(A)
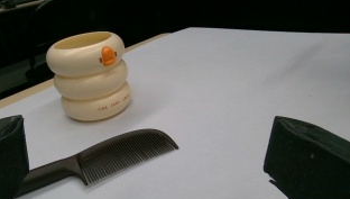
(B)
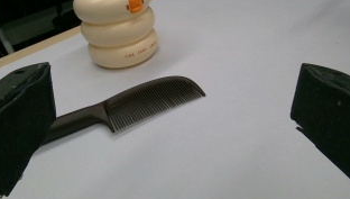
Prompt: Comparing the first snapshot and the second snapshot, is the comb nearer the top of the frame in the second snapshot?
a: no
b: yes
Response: b

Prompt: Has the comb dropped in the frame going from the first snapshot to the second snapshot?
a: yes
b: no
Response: b

